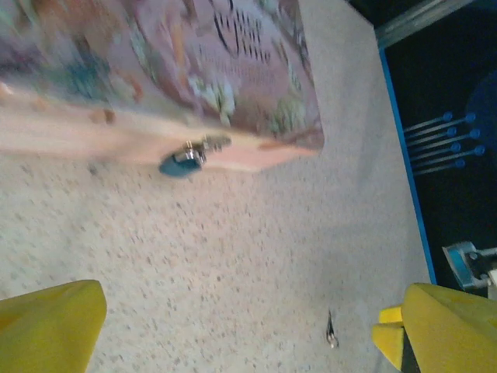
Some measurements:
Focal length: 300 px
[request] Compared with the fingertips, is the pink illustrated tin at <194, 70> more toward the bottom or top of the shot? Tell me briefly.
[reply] The pink illustrated tin at <194, 70> is nearer the top of the shot than the fingertips.
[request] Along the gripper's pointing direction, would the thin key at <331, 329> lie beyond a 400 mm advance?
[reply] No
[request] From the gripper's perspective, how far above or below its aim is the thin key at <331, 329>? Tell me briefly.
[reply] 244 mm down in the wrist view.
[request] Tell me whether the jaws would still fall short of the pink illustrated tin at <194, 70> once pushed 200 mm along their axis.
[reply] No
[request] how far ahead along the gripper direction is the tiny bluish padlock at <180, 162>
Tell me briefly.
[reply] Approximately 133 mm.
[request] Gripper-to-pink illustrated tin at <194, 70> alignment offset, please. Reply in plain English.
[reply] 37 mm to the left and 52 mm up to line up with the pink illustrated tin at <194, 70>.
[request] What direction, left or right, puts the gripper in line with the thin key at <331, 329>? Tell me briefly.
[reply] Right, that's it.
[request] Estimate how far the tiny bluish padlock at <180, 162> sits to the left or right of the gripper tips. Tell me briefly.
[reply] 53 mm to the left.
